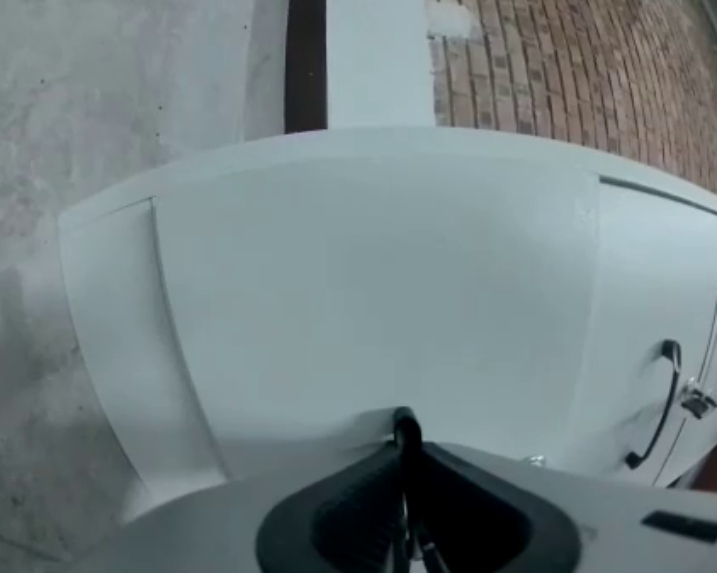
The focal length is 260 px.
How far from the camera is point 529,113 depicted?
1.822 ft

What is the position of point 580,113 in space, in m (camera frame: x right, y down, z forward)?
(0.641, -0.564, 0.535)

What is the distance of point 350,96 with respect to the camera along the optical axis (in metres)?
0.539

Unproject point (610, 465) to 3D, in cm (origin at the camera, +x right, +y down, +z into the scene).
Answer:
(18.6, 13.3, 10.7)

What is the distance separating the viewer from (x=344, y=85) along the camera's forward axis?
1.747ft

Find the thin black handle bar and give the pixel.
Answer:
(405,431)

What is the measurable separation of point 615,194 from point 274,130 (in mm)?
574

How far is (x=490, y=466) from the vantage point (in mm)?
68

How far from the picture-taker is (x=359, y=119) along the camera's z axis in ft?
1.806

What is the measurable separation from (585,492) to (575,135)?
92.7cm

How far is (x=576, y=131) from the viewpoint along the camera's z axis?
54.7 centimetres

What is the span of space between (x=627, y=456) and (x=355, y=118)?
717 millimetres

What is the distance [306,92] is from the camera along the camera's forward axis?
1.736 feet

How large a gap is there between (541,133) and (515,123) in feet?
0.276

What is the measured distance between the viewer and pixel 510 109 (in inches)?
22.06
